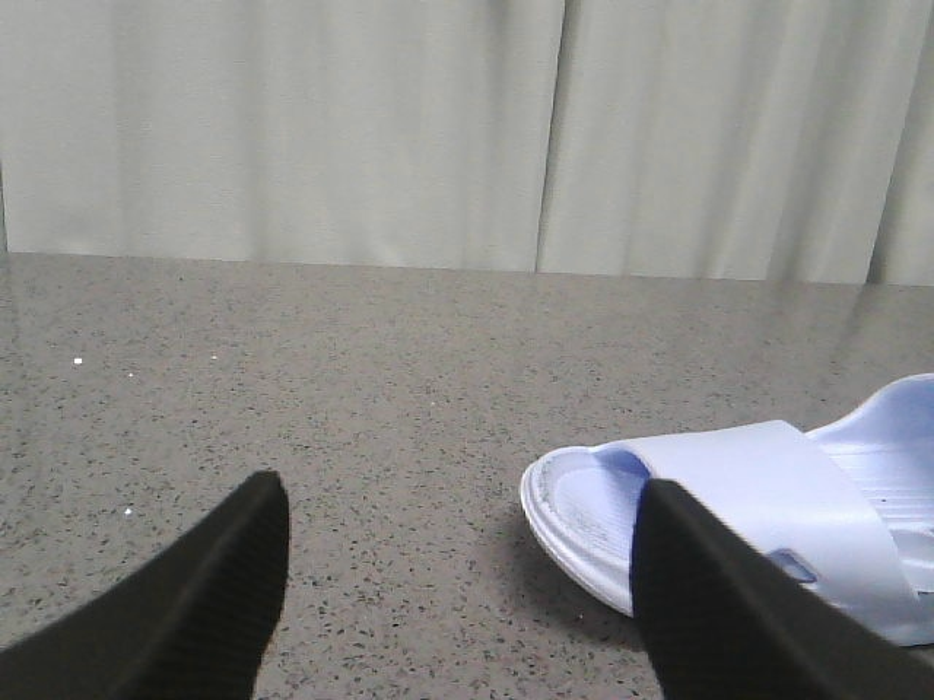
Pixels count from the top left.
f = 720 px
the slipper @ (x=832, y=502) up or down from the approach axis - down
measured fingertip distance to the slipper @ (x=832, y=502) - 20.6 centimeters
